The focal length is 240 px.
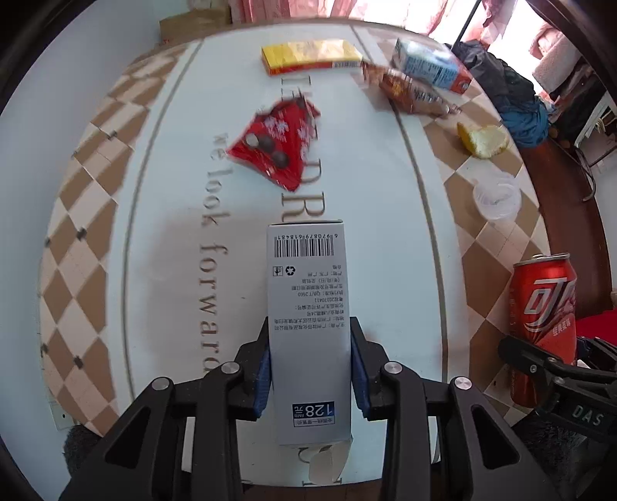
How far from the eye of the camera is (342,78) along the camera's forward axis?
0.617ft

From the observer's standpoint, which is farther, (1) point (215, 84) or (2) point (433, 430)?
(1) point (215, 84)

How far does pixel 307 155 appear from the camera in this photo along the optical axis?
0.164 meters

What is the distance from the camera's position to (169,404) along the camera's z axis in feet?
0.179

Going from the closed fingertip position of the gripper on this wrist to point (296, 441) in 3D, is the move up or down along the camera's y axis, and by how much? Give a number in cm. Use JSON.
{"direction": "down", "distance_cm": 4.4}

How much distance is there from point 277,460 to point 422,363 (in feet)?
0.391

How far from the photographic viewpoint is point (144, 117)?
17.7cm

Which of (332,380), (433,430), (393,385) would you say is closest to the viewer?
(393,385)

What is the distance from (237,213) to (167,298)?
0.076 m

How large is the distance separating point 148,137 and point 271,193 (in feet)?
0.507

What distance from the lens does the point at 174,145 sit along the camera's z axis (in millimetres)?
166

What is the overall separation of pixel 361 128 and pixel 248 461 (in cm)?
26.9

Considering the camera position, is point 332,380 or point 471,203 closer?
point 332,380

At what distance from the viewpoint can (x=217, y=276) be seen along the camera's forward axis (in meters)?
0.144

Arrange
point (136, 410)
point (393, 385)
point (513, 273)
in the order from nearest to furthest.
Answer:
point (136, 410)
point (393, 385)
point (513, 273)

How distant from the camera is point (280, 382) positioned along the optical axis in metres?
0.088

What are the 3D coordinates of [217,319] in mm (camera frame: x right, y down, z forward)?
(-58, 36, 138)

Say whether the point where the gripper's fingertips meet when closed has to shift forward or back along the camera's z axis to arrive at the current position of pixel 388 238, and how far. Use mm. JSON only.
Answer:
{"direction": "forward", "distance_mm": 21}

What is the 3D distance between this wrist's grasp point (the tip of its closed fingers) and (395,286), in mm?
60

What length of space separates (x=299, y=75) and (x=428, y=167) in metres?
0.157

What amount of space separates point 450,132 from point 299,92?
0.491 ft

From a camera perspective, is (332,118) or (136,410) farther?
(332,118)

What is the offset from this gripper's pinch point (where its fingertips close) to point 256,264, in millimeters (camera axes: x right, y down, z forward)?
(-33, -33, 15)

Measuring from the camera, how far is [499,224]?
157 mm

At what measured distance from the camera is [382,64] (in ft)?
0.648

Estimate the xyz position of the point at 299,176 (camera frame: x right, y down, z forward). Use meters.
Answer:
(-0.008, -0.059, 0.159)

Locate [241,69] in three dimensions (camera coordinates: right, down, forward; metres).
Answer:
(-0.077, -0.213, 0.191)
